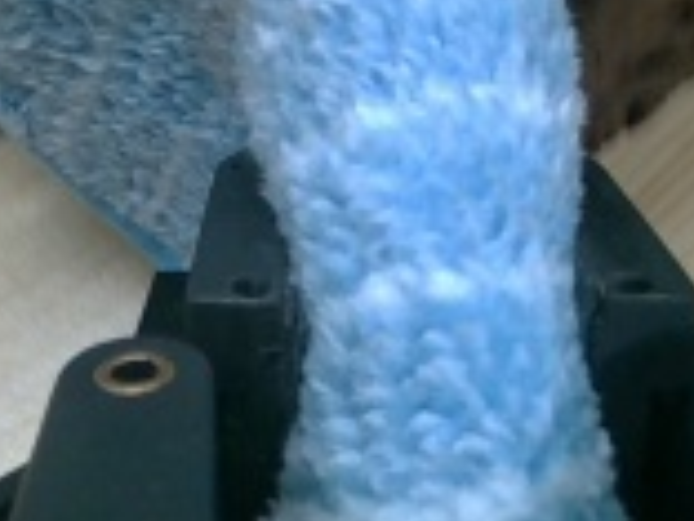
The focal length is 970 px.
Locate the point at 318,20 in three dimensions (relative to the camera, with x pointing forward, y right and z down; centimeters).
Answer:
(7.6, -0.2, -1.9)

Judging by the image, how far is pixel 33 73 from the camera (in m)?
0.102

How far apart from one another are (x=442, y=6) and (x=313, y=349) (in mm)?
29

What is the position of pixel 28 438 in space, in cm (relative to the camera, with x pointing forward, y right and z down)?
(13.9, -4.6, 2.5)

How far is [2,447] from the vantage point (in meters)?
0.139

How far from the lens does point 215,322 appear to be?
7.7cm

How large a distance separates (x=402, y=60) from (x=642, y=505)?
42 millimetres

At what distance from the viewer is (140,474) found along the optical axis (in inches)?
2.48

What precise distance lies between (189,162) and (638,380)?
0.053m

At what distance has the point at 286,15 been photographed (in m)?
0.077

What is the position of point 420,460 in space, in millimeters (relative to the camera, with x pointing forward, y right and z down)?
(73, 5, 14)

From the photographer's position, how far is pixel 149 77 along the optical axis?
0.316 feet

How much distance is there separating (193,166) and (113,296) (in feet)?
0.158

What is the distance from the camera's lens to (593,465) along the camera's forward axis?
7.6 cm

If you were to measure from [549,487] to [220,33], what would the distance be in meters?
0.048

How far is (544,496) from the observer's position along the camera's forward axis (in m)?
0.072

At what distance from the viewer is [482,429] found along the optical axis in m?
0.073

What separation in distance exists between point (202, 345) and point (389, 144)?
22 mm
